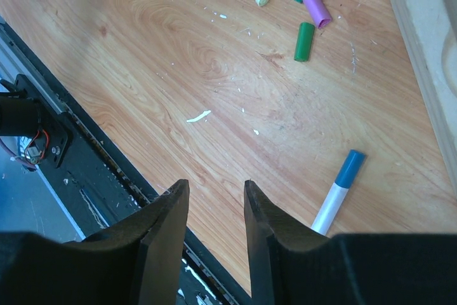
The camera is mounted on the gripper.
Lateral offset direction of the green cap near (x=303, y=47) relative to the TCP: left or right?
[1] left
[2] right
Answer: [2] right
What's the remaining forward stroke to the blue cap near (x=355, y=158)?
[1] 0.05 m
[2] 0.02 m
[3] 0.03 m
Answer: [1] 0.05 m
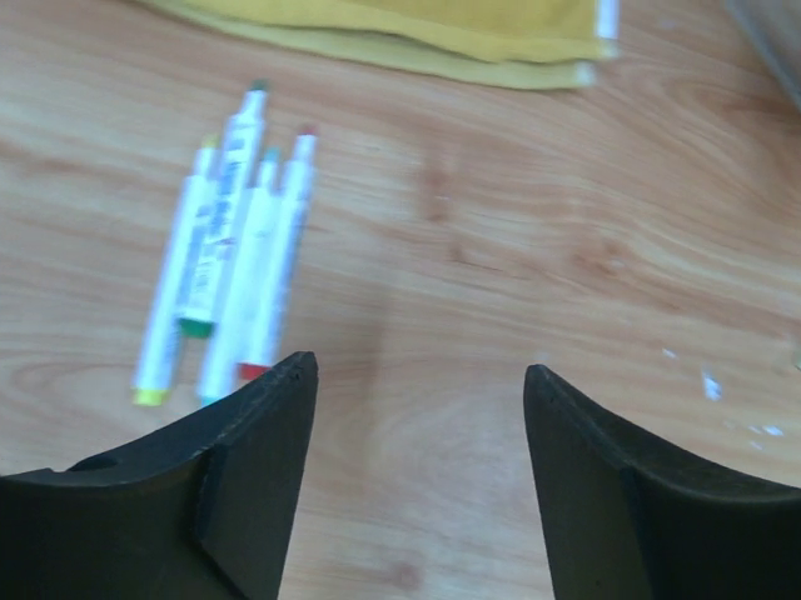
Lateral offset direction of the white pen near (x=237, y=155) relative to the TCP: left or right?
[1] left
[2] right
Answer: [1] left
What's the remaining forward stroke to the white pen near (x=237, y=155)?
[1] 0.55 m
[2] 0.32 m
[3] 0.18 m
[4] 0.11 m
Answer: [4] 0.11 m
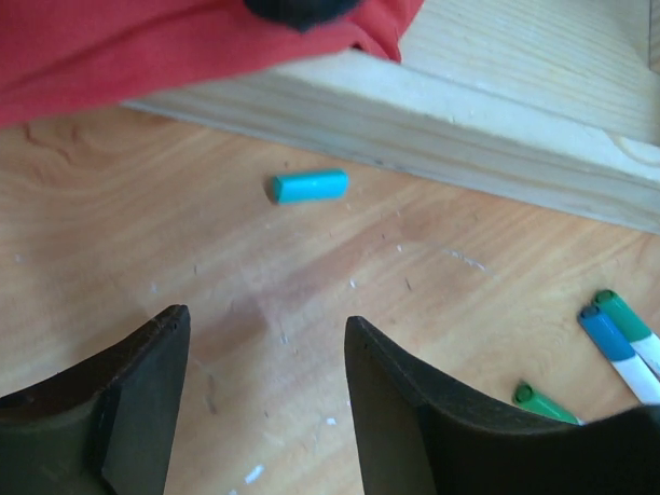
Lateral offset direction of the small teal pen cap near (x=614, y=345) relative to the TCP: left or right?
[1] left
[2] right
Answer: [2] right
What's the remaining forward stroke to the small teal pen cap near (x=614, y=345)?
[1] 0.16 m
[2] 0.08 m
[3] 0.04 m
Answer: [3] 0.04 m
